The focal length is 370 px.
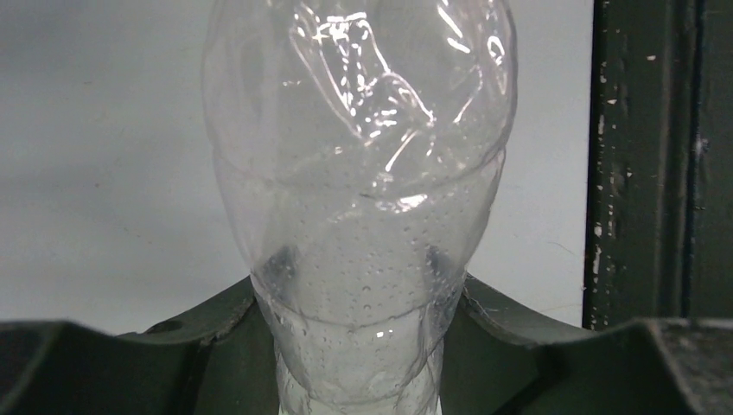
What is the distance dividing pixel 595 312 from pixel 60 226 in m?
0.514

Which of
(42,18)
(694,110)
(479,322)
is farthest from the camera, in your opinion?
(42,18)

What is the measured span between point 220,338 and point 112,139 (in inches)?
15.34

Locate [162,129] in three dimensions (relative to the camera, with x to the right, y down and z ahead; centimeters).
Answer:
(-19.9, -7.7, 35.7)

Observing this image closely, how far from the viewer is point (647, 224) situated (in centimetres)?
26.6

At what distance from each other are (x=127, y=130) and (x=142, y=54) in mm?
76

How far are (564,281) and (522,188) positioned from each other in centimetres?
7.8

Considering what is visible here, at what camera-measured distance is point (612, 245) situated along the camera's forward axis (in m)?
0.273

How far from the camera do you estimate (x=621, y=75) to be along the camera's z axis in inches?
10.56

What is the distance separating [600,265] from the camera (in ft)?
0.902

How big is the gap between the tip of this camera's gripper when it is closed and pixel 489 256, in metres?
0.176

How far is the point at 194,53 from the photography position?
0.347 m

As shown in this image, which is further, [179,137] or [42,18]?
[42,18]

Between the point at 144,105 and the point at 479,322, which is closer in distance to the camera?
the point at 479,322

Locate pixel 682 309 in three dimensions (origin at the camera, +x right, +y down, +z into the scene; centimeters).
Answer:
(22.4, 7.2, 26.2)

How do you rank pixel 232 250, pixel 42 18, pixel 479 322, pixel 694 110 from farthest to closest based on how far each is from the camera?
pixel 42 18
pixel 232 250
pixel 694 110
pixel 479 322

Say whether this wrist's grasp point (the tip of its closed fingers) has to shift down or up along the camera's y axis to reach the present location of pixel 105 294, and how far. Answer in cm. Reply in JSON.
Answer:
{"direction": "down", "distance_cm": 7.1}

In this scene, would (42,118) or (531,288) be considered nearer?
(531,288)

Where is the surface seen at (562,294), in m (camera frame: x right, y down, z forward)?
(0.148, 0.066, 0.283)

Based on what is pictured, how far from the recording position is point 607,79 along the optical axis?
0.887 feet

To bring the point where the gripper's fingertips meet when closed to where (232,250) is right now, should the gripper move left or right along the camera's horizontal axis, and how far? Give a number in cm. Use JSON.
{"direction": "left", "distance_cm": 12.5}

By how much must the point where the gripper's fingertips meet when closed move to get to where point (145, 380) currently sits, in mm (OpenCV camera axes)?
(-28, 6, -99)

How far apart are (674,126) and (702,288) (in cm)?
11.5

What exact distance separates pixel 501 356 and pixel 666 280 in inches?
10.88

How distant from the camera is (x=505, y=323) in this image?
2.91 inches

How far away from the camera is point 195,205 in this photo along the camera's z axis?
1.152 ft

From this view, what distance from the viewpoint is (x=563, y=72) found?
0.914 ft
